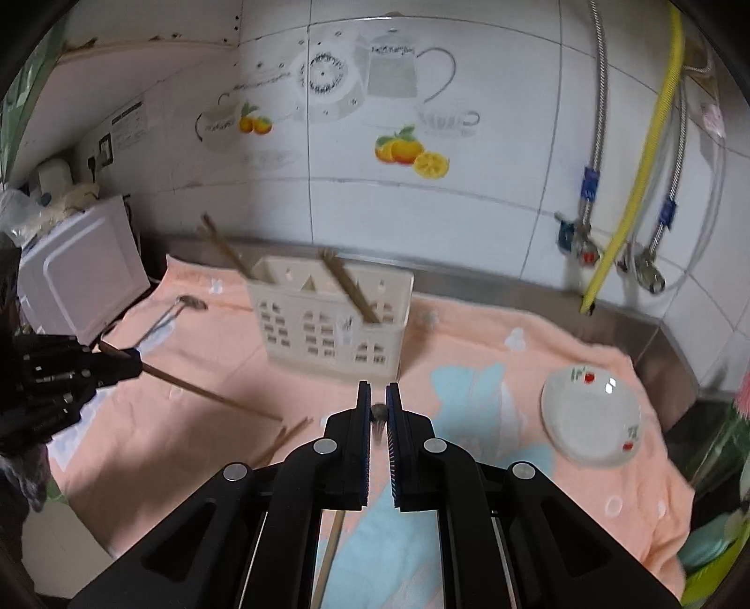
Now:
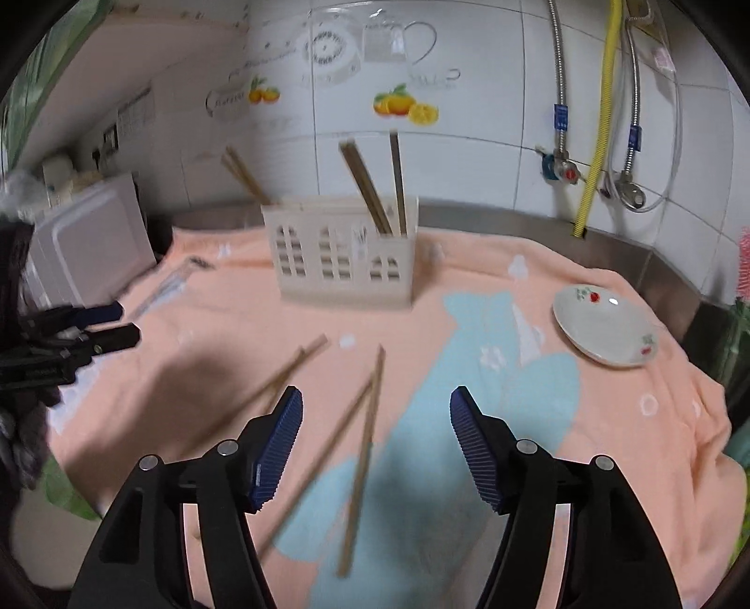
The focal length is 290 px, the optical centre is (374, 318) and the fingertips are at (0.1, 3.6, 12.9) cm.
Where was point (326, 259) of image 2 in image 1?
[310, 338]
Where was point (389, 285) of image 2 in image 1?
[374, 366]
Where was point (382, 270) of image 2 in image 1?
[367, 353]
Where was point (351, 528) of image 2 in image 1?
[318, 596]
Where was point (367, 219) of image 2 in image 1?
[353, 310]
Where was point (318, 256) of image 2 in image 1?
[302, 334]
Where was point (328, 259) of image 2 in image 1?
[312, 338]
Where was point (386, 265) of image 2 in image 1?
[372, 350]
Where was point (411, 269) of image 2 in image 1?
[399, 349]
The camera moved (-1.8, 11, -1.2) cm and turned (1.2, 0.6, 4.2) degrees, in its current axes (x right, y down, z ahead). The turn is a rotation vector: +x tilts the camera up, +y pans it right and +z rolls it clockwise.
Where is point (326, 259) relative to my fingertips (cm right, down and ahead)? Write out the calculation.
Match in image 1: (310, 338)
Lens distortion: small
Corrected for the turn = (310, 338) rotated by (-1.2, -0.6, -4.2) degrees = (309, 349)
Parallax in y = 349 - 259 = 90 px
Pixels from centre = 349 - 318 = 31 px
Depth = (focal length * move down - pixels from centre * move ahead) / parallax = (290 * 11 - 31 * (-1.2)) / 90 = (3190 - (-37.2)) / 90 = 3227.2 / 90 = 35.9 cm
Right of the camera ≈ -6.1 cm
Down from the camera ≈ -7.6 cm
From the fingertips = (right, down, depth) - fingertips = (-6.1, -7.6, 35.9) - (0.1, 3.6, 12.9) = (-6.2, -11.2, 23.0) cm
If I closed now, would that point be between the fingertips? no
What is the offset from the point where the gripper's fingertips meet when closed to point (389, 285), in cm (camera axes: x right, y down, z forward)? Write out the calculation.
Match in image 1: (374, 366)
Lens distortion: small
Corrected for the turn = (374, 366) rotated by (-1.2, -0.6, -4.2) degrees = (375, 372)
Parallax in y = 372 - 285 = 87 px
Pixels from centre = 372 - 318 = 54 px
Depth = (focal length * move down - pixels from centre * move ahead) / parallax = (290 * 11 - 54 * (-1.2)) / 87 = (3190 - (-64.8)) / 87 = 3254.8 / 87 = 37.4 cm
Right of the camera = (x - centre x) * depth / focal length = (389 - 374) * 37.4 / 290 = 1.9 cm
Down from the camera = (y - centre y) * depth / focal length = (285 - 318) * 37.4 / 290 = -4.3 cm
From the fingertips = (right, down, depth) - fingertips = (1.9, -4.3, 37.4) - (0.1, 3.6, 12.9) = (1.8, -7.9, 24.5) cm
If I closed now, would that point be between the fingertips? no
